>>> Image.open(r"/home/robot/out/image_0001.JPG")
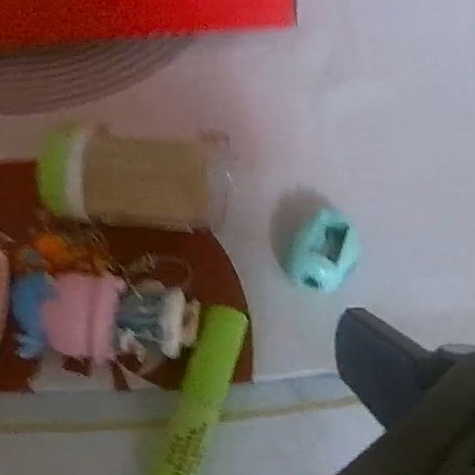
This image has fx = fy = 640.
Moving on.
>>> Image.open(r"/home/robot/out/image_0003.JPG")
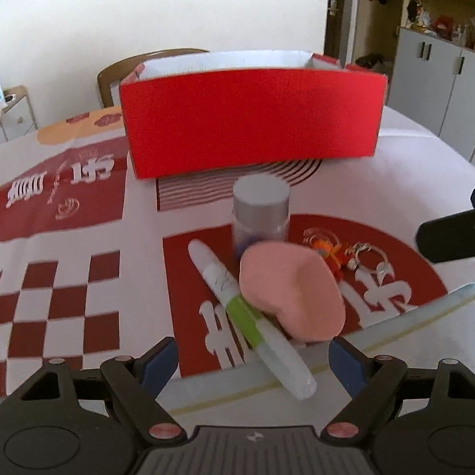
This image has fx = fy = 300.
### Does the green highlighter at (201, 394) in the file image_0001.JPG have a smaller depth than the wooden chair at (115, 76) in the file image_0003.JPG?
yes

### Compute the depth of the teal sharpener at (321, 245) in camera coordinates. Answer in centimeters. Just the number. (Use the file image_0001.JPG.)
25.9

